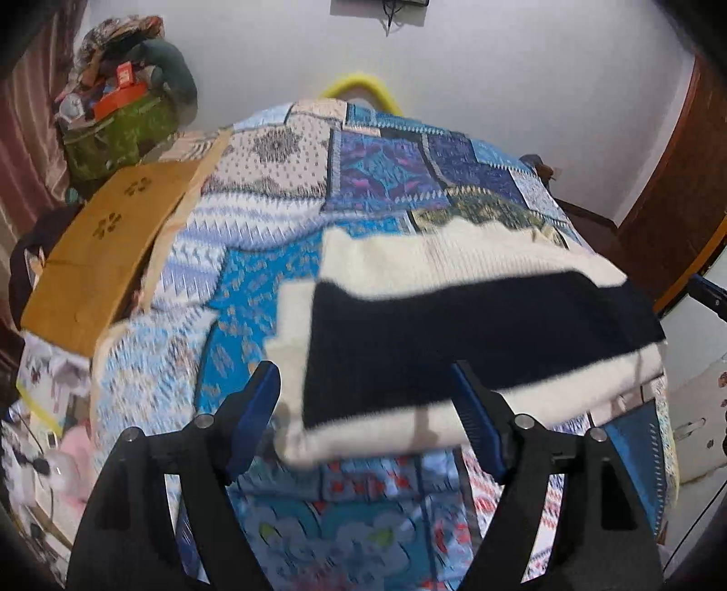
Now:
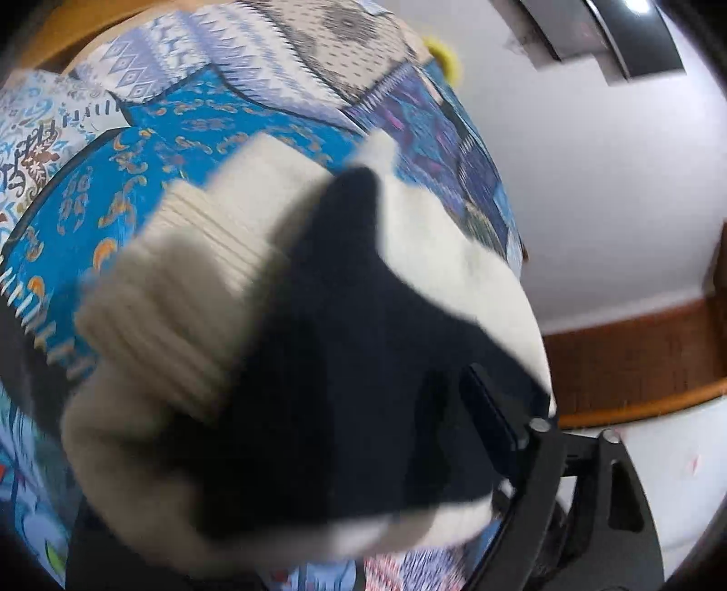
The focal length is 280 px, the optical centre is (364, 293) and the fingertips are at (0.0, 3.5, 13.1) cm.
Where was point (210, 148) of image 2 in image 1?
[269, 294]
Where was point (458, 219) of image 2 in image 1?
[444, 210]
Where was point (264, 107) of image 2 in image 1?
[279, 248]
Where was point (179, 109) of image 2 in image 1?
[235, 286]
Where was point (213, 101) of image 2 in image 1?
[249, 267]
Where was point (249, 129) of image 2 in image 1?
[281, 269]
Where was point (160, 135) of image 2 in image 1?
[239, 306]
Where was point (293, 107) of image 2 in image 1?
[294, 234]
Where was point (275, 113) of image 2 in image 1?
[288, 247]
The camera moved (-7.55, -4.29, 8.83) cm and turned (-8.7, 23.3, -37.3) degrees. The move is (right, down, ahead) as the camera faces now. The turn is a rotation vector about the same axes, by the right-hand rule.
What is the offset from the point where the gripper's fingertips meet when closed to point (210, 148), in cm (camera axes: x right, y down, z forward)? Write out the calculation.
Match in image 1: (269, 294)
Lens distortion: too large to triangulate
Depth ≈ 15.4 cm
Right of the camera ≈ -10.7 cm
Down from the camera ≈ -10.1 cm
From the fingertips = (right, down, depth) - fingertips = (-10.7, -10.1, 15.4) - (0.0, 3.5, 13.1) = (-10.7, -13.6, 2.3) cm
Would the fingertips close on that exact spot? no
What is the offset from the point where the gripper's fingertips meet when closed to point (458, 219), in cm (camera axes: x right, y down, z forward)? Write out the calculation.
Match in image 1: (444, 210)
Lens distortion: small
Corrected for the turn = (444, 210) rotated by (8.7, -23.3, 37.3) degrees = (383, 201)
Disparity in x = 383 - 458 = -75 px
Pixels from centre = 383 - 364 = 19 px
Depth = (focal length * move right - pixels from centre * move ahead) / disparity = (280 * (-7.55) - 19 * 8.83) / (-75) = (-2114 - 167.77) / (-75) = -2281.77 / (-75) = 30.4 cm
Right of the camera ≈ 10.9 cm
Down from the camera ≈ -8.5 cm
From the fingertips = (right, down, depth) - fingertips = (10.9, -8.5, 30.4) - (0.0, 3.5, 13.1) = (10.9, -12.0, 17.3) cm
Would the fingertips close on that exact spot? no
